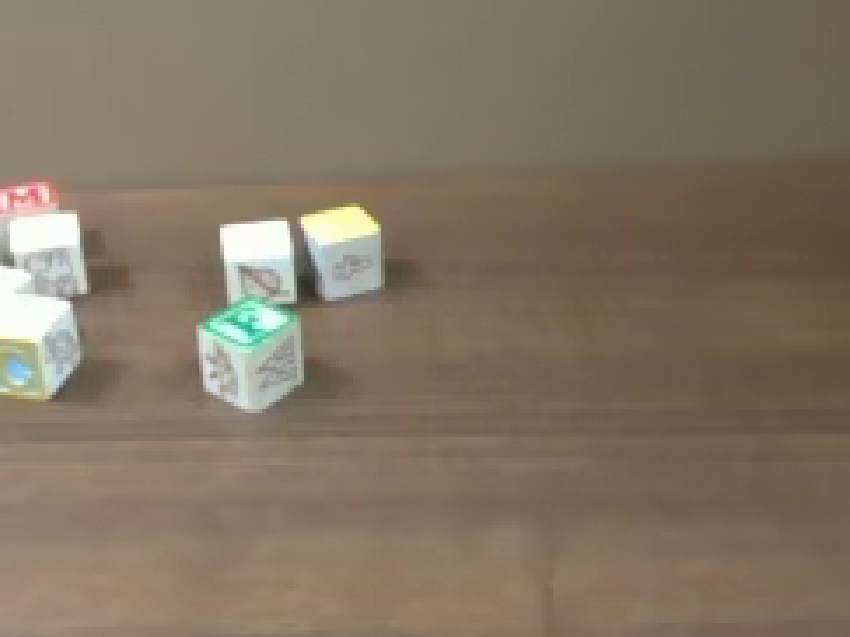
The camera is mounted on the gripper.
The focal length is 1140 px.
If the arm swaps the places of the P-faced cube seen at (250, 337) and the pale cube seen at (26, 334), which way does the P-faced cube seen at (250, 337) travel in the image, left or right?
Left.
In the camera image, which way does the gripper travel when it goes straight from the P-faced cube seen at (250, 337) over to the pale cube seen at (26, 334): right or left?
Left.
